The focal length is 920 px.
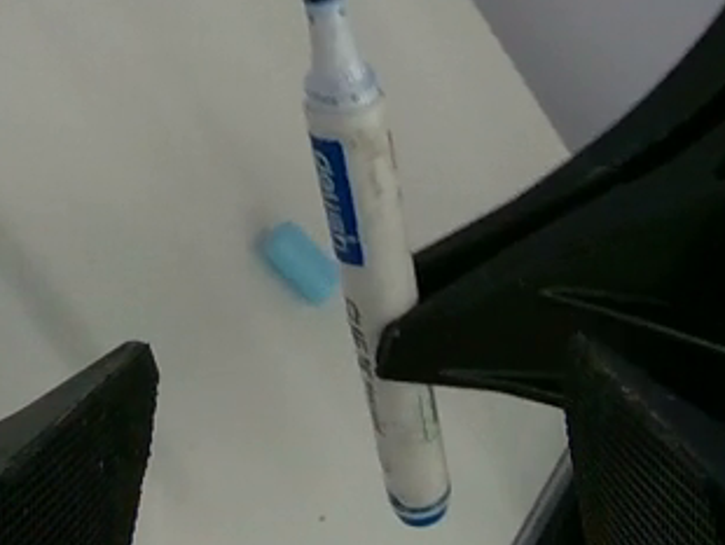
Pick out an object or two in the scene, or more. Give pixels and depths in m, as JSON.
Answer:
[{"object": "pale blue pen cap", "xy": [295, 260], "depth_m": 0.447}]

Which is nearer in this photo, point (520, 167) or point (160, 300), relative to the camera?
point (160, 300)

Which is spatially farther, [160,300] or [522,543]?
[522,543]

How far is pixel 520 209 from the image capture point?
7.79 inches

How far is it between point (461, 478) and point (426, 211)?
0.164 m

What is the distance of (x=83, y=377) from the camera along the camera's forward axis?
0.407 feet

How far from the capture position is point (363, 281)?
0.181 metres

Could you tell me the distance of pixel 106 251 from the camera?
38.9cm

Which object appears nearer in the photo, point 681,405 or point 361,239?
point 681,405

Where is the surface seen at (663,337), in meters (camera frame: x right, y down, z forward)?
(0.065, 0.014, 0.199)

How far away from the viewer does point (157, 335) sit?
39.0 cm

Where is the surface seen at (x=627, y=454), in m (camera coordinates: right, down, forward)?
(0.032, 0.022, 0.111)

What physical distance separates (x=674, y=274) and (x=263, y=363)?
10.18 inches

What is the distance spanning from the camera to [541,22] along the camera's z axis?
0.773 meters

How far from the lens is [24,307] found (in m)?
0.353

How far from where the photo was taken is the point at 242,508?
0.388 metres

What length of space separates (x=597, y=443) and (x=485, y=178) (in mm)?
512

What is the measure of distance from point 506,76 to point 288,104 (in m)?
0.261
